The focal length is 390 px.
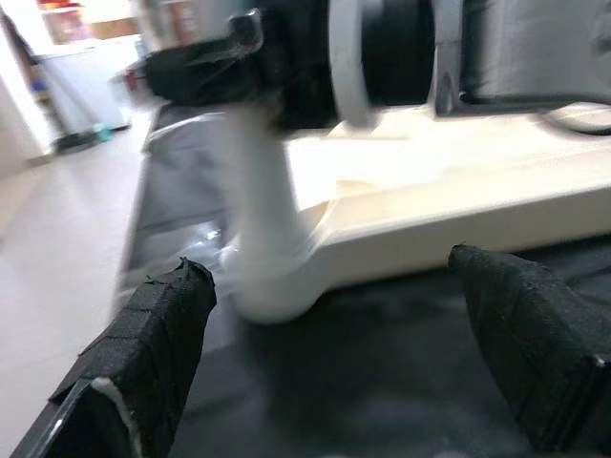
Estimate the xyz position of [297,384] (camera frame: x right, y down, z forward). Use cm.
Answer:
(-0.5, 7.8, 19.6)

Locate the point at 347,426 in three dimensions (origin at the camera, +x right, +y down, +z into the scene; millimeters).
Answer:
(18, 89, 175)

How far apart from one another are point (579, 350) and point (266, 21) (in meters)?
0.12

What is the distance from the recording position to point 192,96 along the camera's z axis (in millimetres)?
138

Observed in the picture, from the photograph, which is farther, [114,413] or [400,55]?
[400,55]

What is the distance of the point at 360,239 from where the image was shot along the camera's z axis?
238 millimetres

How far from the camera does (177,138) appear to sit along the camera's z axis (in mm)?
574

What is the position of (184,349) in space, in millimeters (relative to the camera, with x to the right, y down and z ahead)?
(-26, 25, 82)

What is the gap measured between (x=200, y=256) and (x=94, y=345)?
0.24 meters

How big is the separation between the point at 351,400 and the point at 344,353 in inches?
1.09

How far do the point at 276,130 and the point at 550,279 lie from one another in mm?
135

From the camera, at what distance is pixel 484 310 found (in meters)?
0.09

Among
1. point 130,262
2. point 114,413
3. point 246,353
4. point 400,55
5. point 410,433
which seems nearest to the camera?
point 114,413

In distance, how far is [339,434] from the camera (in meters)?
0.17

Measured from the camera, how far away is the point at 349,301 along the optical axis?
23.8 centimetres

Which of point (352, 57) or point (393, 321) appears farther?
point (393, 321)

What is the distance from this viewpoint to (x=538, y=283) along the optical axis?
0.241ft

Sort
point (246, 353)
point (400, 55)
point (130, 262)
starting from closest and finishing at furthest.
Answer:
point (400, 55) → point (246, 353) → point (130, 262)

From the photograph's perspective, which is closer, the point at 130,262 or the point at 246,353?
the point at 246,353

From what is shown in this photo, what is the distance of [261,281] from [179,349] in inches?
5.94

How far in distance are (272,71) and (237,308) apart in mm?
158

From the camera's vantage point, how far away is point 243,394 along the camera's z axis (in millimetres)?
196

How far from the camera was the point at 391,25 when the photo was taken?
119 millimetres
